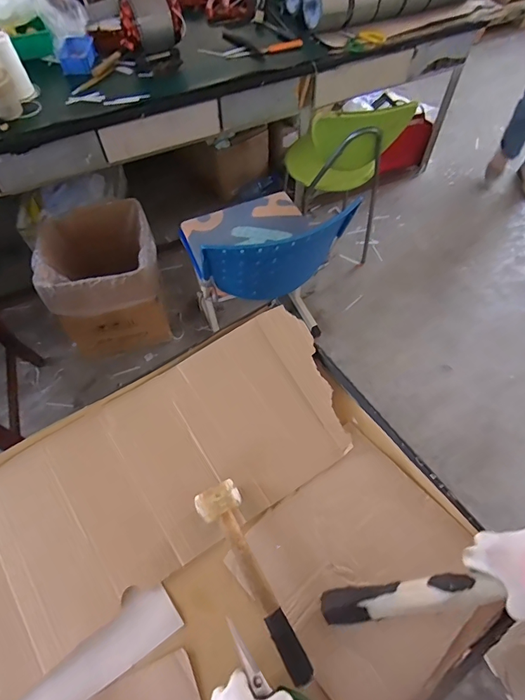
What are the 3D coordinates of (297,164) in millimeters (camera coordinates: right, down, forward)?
(133, -712, 1612)

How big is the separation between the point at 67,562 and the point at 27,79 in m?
1.449

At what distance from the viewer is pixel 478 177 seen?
2359 mm

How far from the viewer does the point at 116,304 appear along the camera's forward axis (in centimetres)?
139.9

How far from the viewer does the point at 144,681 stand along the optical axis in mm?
527

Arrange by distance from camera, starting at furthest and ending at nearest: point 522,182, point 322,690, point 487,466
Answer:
point 522,182 → point 487,466 → point 322,690

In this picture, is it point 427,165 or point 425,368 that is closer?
point 425,368

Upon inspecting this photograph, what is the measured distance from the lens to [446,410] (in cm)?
158.1

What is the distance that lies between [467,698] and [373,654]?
0.943 m

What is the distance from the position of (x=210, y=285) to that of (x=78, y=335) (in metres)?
0.679

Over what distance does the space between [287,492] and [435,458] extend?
3.699ft

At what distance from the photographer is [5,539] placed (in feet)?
1.993

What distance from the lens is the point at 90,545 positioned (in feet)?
1.981

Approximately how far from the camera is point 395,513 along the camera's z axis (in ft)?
2.030

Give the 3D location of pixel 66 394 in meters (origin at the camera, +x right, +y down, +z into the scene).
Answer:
(-0.762, 0.172, 1.636)

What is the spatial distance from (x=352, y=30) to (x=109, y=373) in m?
1.594

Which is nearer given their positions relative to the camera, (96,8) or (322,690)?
(322,690)

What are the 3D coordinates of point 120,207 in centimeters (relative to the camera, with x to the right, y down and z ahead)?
(-51.7, -51.9, 152.5)

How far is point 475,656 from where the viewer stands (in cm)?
53.9

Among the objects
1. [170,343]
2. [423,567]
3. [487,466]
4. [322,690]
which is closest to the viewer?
[322,690]

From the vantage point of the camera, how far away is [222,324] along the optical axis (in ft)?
5.941

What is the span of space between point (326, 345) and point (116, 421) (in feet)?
3.704

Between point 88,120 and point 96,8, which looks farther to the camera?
point 96,8
